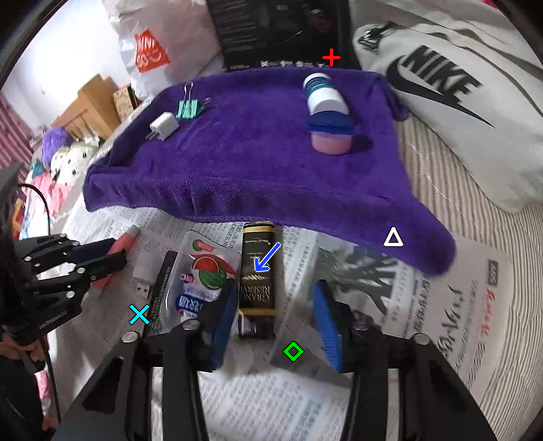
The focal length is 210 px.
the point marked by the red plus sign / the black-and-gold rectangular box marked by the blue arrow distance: 0.314 m.
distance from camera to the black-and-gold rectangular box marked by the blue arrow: 0.128 m.
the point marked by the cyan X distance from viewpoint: 0.134 m.
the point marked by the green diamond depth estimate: 0.108 m.
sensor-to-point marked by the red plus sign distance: 0.238 m.
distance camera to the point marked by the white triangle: 0.113 m.
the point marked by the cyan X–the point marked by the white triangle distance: 0.194 m.
